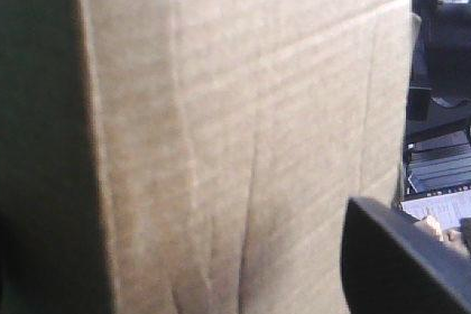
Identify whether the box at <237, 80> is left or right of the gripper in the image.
For alignment with the box at <237, 80>, the direction of travel is right.
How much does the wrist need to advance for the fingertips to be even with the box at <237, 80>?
In the gripper's forward direction, the gap from the tips to the box at <237, 80> measures 6 millimeters.
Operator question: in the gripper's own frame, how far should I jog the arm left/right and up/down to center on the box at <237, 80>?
The in-plane displacement from the gripper axis to the box at <237, 80> amounts to 13 millimeters right and 35 millimeters up.
